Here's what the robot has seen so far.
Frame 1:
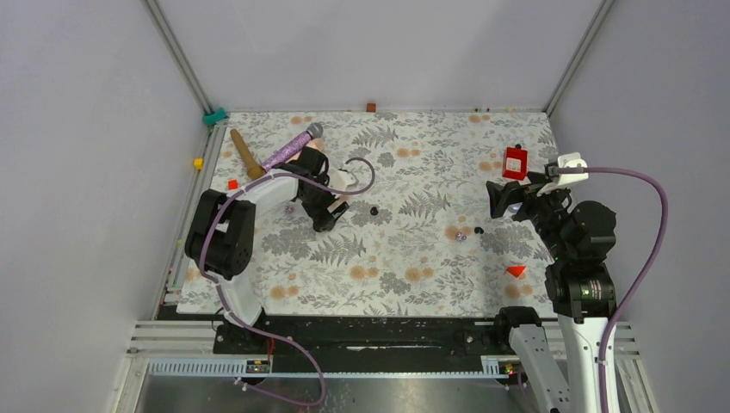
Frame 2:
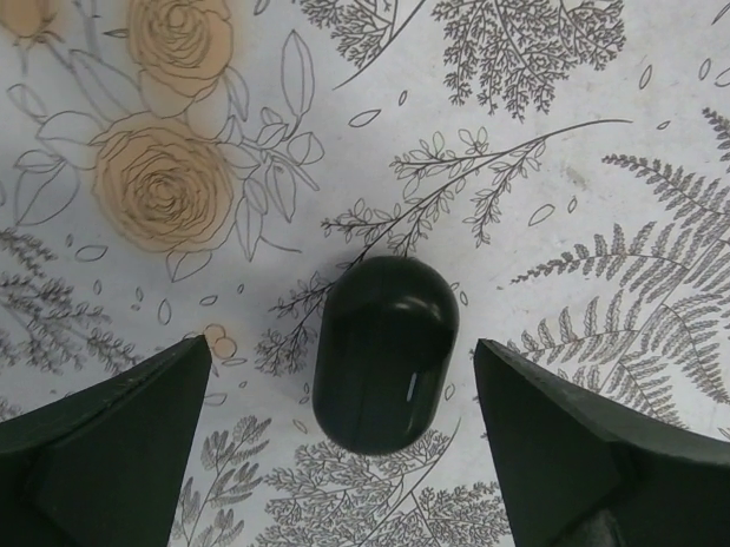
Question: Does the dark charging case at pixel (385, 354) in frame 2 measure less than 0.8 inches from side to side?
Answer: nope

